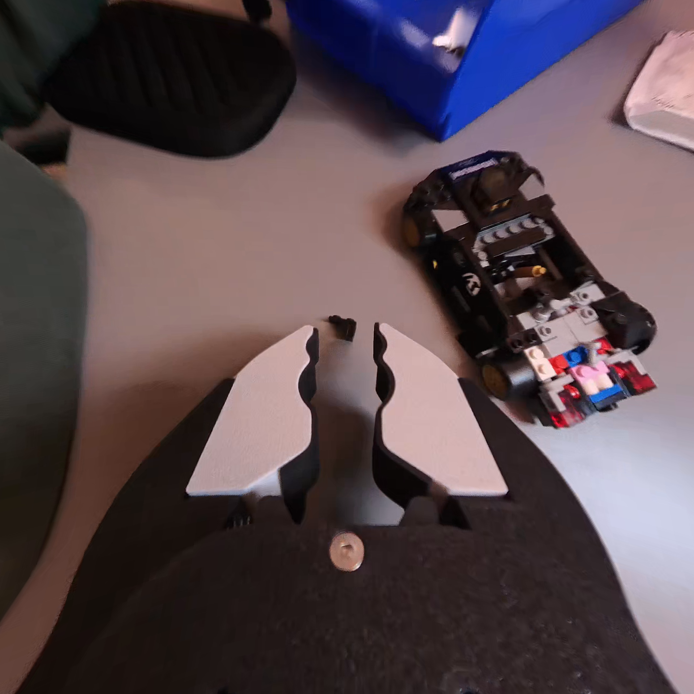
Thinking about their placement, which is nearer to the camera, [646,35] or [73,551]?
[73,551]

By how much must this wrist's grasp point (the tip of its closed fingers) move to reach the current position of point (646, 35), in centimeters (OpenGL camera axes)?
(24.3, 24.5, -9.2)

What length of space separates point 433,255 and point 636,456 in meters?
0.148

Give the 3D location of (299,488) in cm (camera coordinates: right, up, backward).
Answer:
(-1.2, -3.5, -7.3)

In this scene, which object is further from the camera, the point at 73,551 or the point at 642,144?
the point at 642,144

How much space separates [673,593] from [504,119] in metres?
0.294

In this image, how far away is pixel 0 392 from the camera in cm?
12.7

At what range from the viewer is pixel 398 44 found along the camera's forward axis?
0.169 meters

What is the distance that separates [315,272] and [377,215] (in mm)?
59

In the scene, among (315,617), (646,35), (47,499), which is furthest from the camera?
(646,35)

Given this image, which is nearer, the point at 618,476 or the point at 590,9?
the point at 618,476

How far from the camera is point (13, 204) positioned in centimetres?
14.5

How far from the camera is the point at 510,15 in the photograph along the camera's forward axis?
0.474 ft

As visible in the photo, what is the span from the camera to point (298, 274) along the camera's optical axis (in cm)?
18.2

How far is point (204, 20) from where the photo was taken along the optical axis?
0.224 m

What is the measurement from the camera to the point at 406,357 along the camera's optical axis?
105 millimetres

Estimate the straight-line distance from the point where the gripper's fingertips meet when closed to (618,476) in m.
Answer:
0.155

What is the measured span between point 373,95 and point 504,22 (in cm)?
10.4

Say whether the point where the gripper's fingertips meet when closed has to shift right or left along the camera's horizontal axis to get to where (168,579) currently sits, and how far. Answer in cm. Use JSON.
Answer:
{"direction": "left", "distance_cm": 2.8}

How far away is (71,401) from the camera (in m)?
0.154

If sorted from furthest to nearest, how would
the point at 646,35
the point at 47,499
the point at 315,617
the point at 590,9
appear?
the point at 646,35 → the point at 590,9 → the point at 47,499 → the point at 315,617

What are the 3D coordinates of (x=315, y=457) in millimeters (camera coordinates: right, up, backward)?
(-8, -28, -73)

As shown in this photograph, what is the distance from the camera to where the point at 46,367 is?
5.72 inches

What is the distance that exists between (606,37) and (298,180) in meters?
0.282

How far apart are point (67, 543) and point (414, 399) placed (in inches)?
7.24

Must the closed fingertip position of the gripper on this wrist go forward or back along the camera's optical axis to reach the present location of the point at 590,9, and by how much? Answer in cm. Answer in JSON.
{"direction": "forward", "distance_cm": 5.1}

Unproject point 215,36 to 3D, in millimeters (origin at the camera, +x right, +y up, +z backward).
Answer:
(-99, 233, -219)
